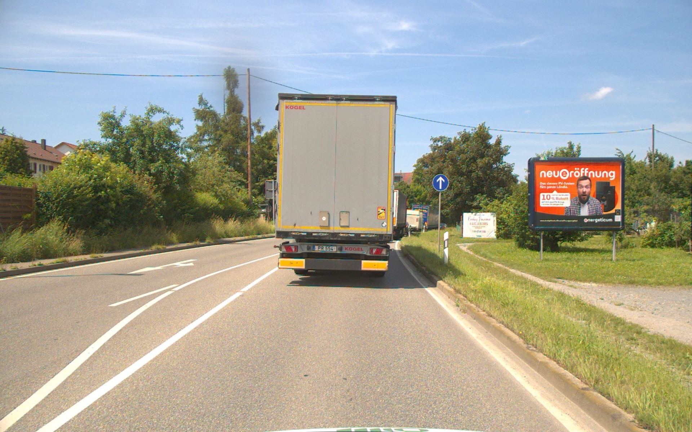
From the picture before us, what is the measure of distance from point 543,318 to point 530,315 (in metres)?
0.37

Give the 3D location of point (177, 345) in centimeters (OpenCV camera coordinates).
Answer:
(-204, 149, 683)

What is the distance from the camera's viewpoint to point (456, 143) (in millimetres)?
48732

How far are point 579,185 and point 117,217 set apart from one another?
18.3m

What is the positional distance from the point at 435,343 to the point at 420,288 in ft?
18.7

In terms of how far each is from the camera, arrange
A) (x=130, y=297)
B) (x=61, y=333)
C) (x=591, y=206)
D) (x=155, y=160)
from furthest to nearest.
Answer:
(x=155, y=160), (x=591, y=206), (x=130, y=297), (x=61, y=333)

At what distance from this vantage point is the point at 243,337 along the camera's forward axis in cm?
726

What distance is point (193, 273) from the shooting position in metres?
14.9

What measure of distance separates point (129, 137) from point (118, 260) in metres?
11.2

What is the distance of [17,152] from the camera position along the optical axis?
54168mm

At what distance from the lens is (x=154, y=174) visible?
1043 inches

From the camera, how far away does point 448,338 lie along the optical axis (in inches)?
293

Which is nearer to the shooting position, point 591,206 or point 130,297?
point 130,297

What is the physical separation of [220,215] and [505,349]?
1226 inches

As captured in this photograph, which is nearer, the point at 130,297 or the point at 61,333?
the point at 61,333

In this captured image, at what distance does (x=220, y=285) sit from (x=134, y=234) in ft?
40.9

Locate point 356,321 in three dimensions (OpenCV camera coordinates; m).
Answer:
(0.07, 1.53, 8.53)

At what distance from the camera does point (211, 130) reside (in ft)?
167

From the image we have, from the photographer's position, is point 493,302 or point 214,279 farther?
point 214,279

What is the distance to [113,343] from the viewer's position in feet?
22.4

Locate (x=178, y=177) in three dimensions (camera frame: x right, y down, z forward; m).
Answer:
(-8.04, -1.56, 27.12)

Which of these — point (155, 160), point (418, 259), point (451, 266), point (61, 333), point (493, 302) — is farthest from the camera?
point (155, 160)

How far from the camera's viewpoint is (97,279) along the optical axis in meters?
13.0
